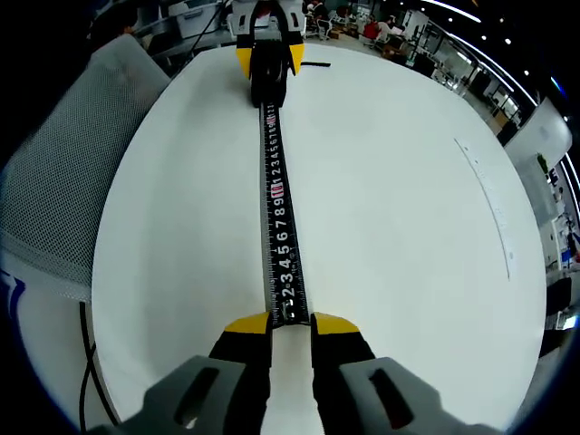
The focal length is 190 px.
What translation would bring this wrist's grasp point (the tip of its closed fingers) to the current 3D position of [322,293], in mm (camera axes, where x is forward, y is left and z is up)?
(10, -18, 10)

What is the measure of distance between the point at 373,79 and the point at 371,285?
42.3 centimetres

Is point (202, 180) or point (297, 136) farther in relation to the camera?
point (297, 136)

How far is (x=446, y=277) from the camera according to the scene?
14.7cm

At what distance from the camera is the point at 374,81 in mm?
302

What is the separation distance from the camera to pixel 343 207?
0.165 metres

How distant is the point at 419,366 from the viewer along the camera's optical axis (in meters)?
0.111

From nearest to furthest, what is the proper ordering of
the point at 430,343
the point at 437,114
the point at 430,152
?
the point at 430,343
the point at 430,152
the point at 437,114

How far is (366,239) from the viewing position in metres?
0.155

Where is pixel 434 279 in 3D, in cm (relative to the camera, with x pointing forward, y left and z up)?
(14.5, -14.0, -5.4)

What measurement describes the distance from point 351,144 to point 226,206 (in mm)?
151

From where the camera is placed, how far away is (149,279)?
0.123 metres

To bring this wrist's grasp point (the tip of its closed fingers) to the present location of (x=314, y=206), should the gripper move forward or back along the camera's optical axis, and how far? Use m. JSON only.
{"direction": "forward", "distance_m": 0.037}

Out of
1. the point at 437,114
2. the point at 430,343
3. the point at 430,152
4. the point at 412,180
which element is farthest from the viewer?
the point at 437,114

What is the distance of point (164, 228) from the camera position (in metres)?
0.142

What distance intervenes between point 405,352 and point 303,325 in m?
0.099

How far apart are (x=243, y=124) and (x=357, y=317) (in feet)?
0.749

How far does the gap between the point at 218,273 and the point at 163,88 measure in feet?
1.310

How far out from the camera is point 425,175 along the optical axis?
0.646ft

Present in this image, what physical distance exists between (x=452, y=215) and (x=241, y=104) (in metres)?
0.311

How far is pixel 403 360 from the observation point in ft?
0.376

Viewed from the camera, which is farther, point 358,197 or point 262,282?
point 358,197

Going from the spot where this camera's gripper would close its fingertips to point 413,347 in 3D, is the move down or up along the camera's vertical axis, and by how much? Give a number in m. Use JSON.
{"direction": "down", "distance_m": 0.048}

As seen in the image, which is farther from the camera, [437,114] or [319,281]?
[437,114]

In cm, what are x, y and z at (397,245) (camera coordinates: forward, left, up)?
(15.6, -9.5, -1.9)

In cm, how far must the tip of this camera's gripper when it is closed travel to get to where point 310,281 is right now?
2.5

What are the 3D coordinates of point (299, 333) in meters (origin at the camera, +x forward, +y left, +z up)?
(0.122, -0.005, -0.078)
